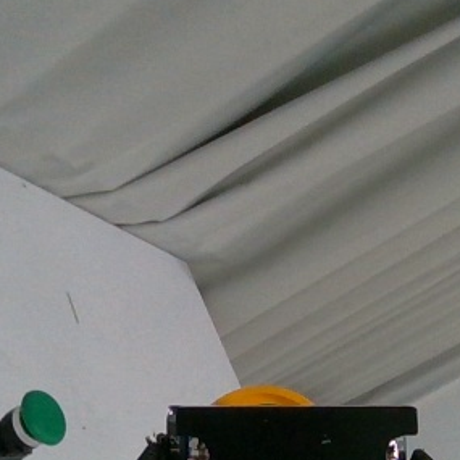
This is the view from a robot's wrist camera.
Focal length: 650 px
Edge to edge, how wide is the green button? Report lengths in m. Answer in a sentence. Measured across, the green button comes to 0.037 metres.
